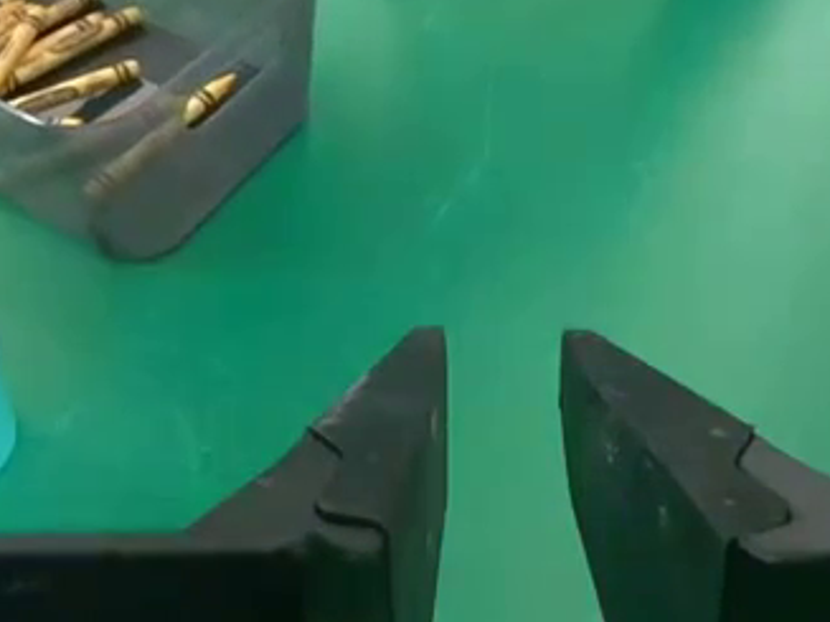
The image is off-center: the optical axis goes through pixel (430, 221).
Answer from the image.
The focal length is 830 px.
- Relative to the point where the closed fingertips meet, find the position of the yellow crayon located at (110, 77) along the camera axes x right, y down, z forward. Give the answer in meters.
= (-0.157, -0.085, 0.266)
